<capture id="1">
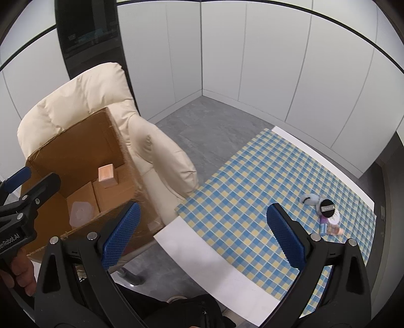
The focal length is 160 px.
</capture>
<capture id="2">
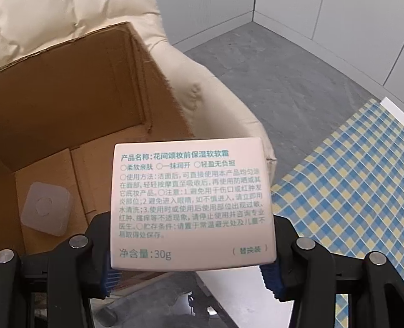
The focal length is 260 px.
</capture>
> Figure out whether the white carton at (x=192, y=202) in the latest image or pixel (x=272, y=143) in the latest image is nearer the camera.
white carton at (x=192, y=202) in the latest image
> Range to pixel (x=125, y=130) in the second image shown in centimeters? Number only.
46.0
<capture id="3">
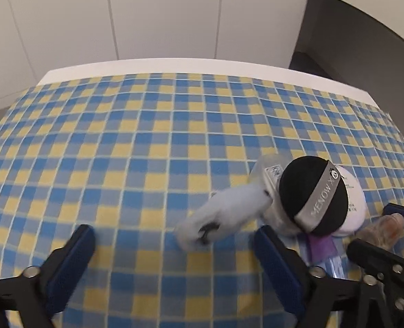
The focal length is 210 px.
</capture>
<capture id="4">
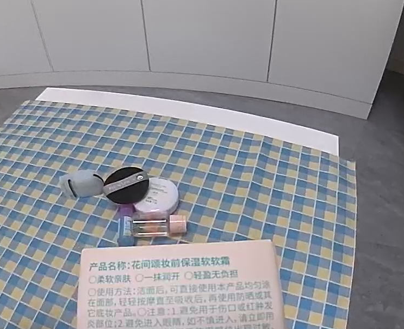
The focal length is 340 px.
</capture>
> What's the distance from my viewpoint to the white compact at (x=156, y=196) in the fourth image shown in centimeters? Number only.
39.5
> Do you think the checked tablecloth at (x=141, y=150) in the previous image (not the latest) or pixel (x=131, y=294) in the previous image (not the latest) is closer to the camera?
pixel (x=131, y=294) in the previous image (not the latest)
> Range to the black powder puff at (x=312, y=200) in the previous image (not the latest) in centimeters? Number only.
10.8
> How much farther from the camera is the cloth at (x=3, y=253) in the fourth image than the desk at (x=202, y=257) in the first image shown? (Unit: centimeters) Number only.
8.1
